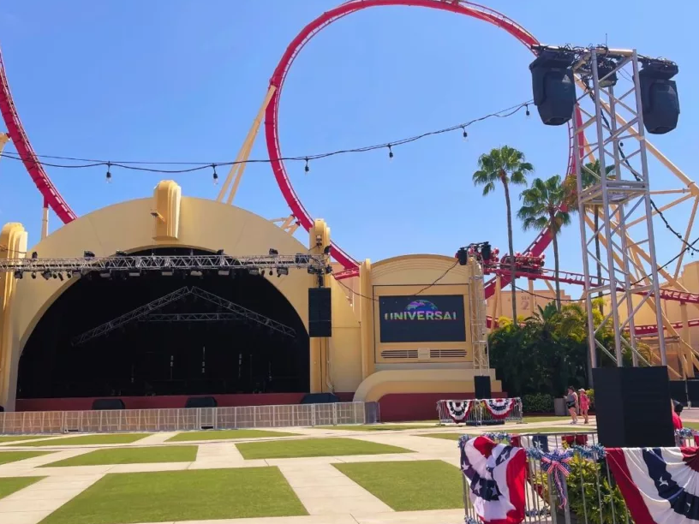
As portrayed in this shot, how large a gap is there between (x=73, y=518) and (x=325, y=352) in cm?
2570

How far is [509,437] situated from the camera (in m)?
8.10

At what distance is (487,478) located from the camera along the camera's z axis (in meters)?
6.83

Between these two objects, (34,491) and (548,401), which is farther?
(548,401)

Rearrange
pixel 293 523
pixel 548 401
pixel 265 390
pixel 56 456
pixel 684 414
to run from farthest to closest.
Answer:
pixel 265 390, pixel 548 401, pixel 684 414, pixel 56 456, pixel 293 523

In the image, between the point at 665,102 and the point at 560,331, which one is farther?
the point at 560,331

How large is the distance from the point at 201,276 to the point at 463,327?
1392 cm

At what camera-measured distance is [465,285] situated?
116 ft

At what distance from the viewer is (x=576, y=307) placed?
3719cm

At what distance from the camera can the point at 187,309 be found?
132 ft

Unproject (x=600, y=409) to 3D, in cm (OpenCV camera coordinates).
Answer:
(335, 197, 892)

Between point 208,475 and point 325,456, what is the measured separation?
140 inches

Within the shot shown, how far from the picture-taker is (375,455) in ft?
49.2

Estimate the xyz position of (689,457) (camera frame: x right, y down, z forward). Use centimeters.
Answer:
(293, 169, 580)

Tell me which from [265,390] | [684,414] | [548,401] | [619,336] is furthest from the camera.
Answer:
[265,390]

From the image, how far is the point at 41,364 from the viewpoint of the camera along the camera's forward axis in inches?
1468

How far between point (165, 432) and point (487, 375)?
1549 cm

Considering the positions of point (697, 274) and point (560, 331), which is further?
point (697, 274)

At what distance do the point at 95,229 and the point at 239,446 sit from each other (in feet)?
71.9

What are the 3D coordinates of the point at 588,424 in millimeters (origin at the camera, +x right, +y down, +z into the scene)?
(8370, 5702, 23443)

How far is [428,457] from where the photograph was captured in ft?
46.4

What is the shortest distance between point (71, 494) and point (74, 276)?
26123mm

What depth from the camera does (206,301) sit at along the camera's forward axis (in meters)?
39.9
